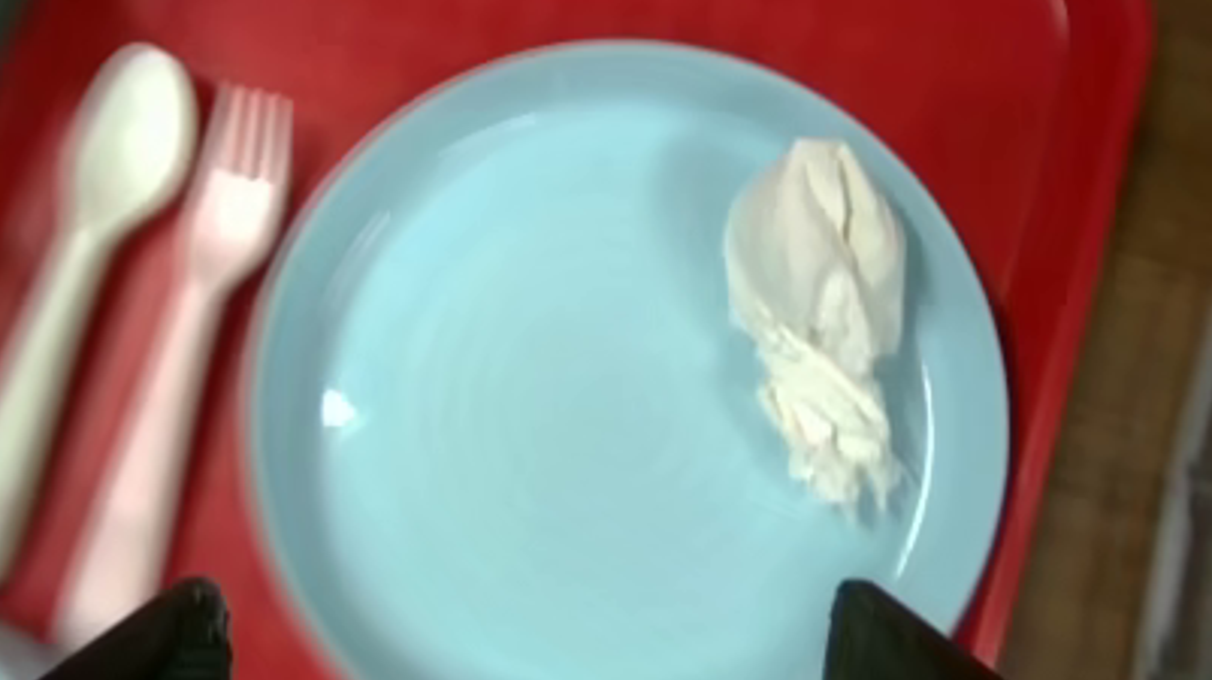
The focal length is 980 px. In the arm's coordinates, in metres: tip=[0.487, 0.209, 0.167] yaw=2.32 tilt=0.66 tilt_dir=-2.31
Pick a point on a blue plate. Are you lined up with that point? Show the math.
Blue plate: at (557, 554)
Spot straight below the gripper: (569, 542)
Gap right in the image ≈ -0.004 m
Gap up in the image ≈ -0.003 m
Image right, in the arm's axes = (cos(yaw), sin(yaw)) = (cos(2.32), sin(2.32)) = (-0.681, 0.732)
Image up, in the arm's axes = (-sin(yaw), cos(yaw)) = (-0.732, -0.681)
Move = gap right × image right + gap up × image up = -0.004 × (-0.681, 0.732) + (-0.003) × (-0.732, -0.681) = (0.005, -0.001) m
Goal = tip + move = (0.487, 0.209) + (0.005, -0.001) = (0.492, 0.208) m
Length of the move = √(0.005² + (-0.001)²) = 0.005 m
Lined up (within 0.02 m)? 0.005 < 0.02, so yes
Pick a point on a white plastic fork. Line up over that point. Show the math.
White plastic fork: at (228, 225)
Spot straight below the gripper: (569, 542)
Gap right in the image ≈ -0.097 m
Gap up in the image ≈ 0.086 m
Image right, in the arm's axes = (cos(yaw), sin(yaw)) = (cos(2.32), sin(2.32)) = (-0.681, 0.732)
Image up, in the arm's axes = (-sin(yaw), cos(yaw)) = (-0.732, -0.681)
Move = gap right × image right + gap up × image up = -0.097 × (-0.681, 0.732) + 0.086 × (-0.732, -0.681) = (0.003, -0.130) m
Goal = tip + move = (0.487, 0.209) + (0.003, -0.130) = (0.490, 0.079) m
Length of the move = √(0.003² + (-0.130)²) = 0.130 m
Lined up before moving (within 0.02 m)? 0.130 ≥ 0.02, so no
